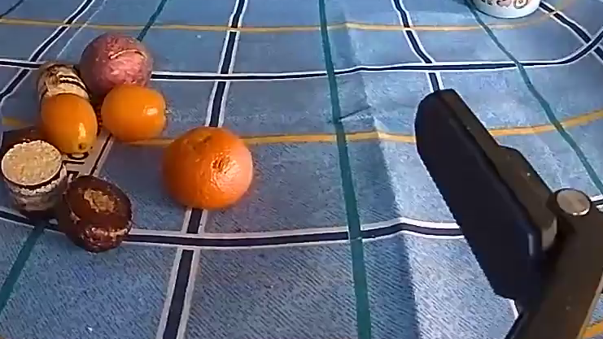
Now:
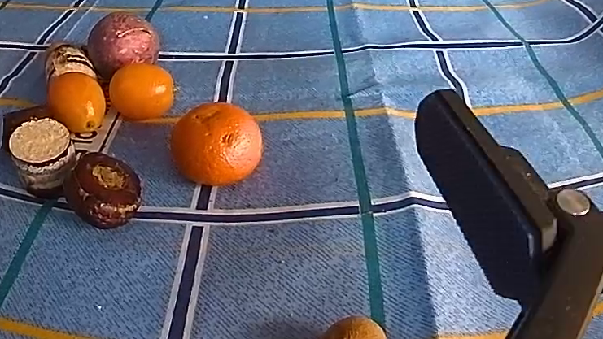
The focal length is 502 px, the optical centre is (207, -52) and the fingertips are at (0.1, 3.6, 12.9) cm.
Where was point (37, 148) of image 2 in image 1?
[29, 170]
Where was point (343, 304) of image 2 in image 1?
[331, 329]
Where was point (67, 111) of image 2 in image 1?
[59, 133]
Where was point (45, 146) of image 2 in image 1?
[37, 169]
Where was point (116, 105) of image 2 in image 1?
[108, 126]
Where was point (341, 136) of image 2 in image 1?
[332, 160]
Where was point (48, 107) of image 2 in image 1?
[40, 128]
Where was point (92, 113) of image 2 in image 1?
[84, 134]
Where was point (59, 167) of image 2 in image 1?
[51, 189]
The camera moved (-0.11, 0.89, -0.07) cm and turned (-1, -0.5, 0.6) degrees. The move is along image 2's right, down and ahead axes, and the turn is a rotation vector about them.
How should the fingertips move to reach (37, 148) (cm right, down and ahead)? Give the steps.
Same point in image 1: (29, 170)
Lens distortion: too large to triangulate
Depth by eye ≈ 22.6 cm
Right of the camera ≈ -8.5 cm
Down from the camera ≈ 10.0 cm
Offset = (right, down, depth) - fingertips = (-8.5, 10.0, 22.6) - (0.1, 3.6, 12.9) = (-8.6, 6.4, 9.7) cm
Between the fingers? no
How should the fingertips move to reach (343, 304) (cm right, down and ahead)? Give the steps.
Same point in image 1: (331, 329)
Lens distortion: too large to triangulate
Depth by eye ≈ 15.9 cm
Right of the camera ≈ 5.5 cm
Down from the camera ≈ 14.4 cm
Offset = (right, down, depth) - fingertips = (5.5, 14.4, 15.9) - (0.1, 3.6, 12.9) = (5.4, 10.8, 3.0) cm
Between the fingers? no
